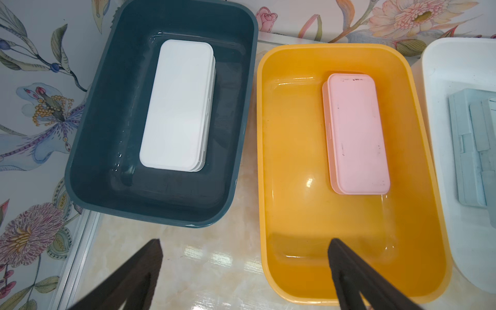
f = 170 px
[INFO] the top pink case span: 0.20 m
[INFO] the top pink case z distance from camera: 0.28 m
